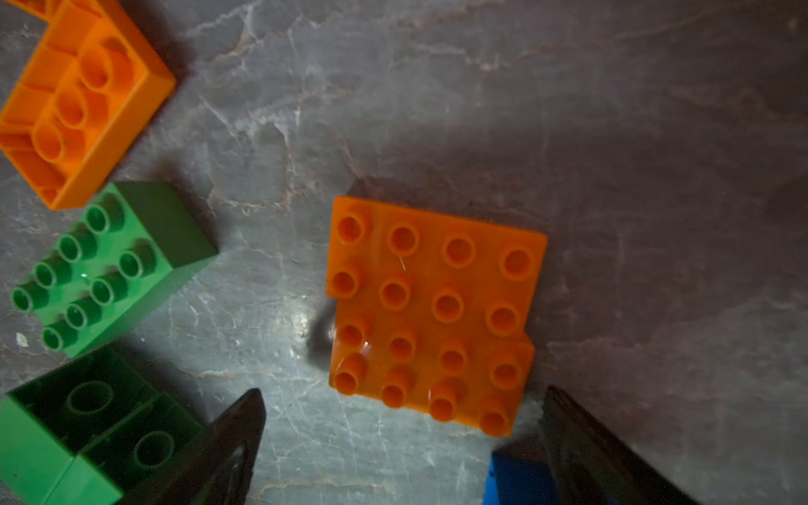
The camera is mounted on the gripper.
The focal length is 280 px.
1. Would the green brick at (x=136, y=248) be on the right or left hand side of a person looking over the camera's shoulder? Return JSON.
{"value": "left"}
2. In a horizontally flipped copy of this photo, is the studs-up brick at (x=430, y=277) to the left or right of the green brick at (x=136, y=248)? Return JSON.
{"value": "left"}
3. Would shifting the studs-up brick at (x=430, y=277) a little to the left in the picture bring it closer to the orange brick at (x=97, y=81) there? Return JSON.
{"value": "yes"}
4. Poking the orange brick at (x=97, y=81) so it moves away from the image's vertical centre line: right or left side? Return JSON.
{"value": "right"}
5. When handing tools across in bottom-to-top image order, which of the green brick at (x=136, y=248) or the orange brick at (x=97, y=81) passes over last? Return JSON.
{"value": "the orange brick"}
